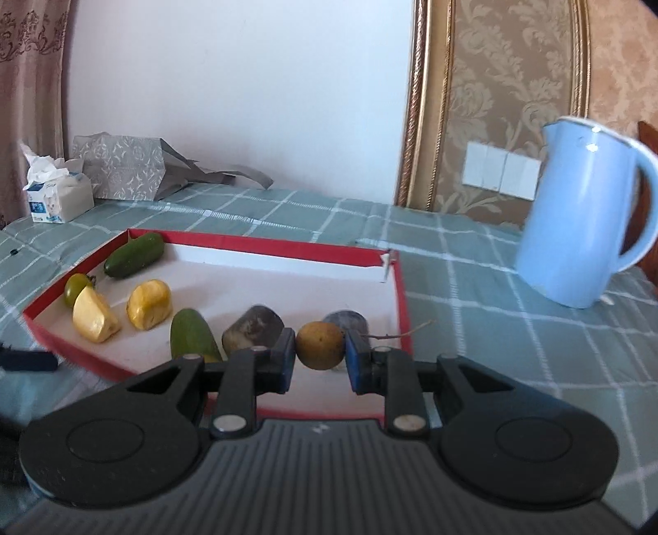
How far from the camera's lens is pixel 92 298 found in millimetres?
208

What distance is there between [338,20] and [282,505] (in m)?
0.78

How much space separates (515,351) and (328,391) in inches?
7.11

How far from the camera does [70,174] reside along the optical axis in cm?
41.4

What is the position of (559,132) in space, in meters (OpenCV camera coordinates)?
(0.307, -0.164, 0.277)

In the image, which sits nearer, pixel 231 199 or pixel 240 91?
pixel 231 199

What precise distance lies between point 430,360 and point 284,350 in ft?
0.54

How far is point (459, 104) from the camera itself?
50.2 centimetres

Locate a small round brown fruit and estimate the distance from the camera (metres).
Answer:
(320, 345), 0.125 metres

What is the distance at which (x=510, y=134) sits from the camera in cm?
49.9

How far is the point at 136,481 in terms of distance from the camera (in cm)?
3.4

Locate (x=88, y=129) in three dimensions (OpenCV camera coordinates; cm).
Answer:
(-86.4, -48.8, 82.1)

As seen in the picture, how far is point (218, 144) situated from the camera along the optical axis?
2.463 feet

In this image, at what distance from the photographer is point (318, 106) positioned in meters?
0.65

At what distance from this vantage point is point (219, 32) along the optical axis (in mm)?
607

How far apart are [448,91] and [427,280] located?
405mm

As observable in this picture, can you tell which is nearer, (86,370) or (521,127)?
(86,370)

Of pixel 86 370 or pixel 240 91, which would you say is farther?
pixel 240 91
